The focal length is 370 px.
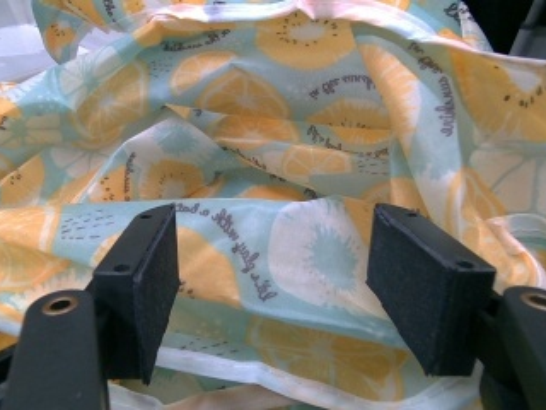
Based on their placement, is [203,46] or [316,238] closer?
[316,238]

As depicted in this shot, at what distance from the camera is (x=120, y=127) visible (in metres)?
0.179

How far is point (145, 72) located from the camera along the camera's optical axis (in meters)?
0.170

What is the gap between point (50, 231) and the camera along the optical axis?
110 millimetres

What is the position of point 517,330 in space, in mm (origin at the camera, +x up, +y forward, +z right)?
(-19, 60, 37)

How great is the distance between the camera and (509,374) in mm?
64

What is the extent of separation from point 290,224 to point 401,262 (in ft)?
0.132

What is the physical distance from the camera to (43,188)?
0.582ft

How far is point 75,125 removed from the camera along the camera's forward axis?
0.175m

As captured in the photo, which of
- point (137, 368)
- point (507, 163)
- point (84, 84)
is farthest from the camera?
point (84, 84)

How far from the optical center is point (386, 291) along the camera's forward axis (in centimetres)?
9.2

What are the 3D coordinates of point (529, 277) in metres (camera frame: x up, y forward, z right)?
(-0.019, 0.104, 0.068)

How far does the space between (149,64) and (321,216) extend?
111 millimetres

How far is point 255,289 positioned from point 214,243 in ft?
0.061

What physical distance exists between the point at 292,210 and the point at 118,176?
0.302 ft

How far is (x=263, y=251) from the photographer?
111 millimetres

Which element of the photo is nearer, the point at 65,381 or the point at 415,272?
the point at 65,381

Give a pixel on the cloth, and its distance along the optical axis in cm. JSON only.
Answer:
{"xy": [265, 154], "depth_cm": 18.4}
